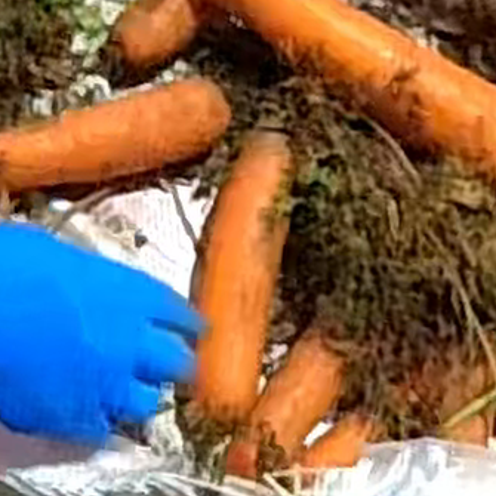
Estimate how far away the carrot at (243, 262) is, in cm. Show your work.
Edge pixels: (262, 130), (210, 420)
True span ≈ 13.8 cm
Apparent span = √((262 − 210)² + (420 − 130)²) = 295 px
Focal length ≈ 1150 px
Depth = focal length × true span / apparent span = 1150 × 13.8 / 295 = 53.8 cm
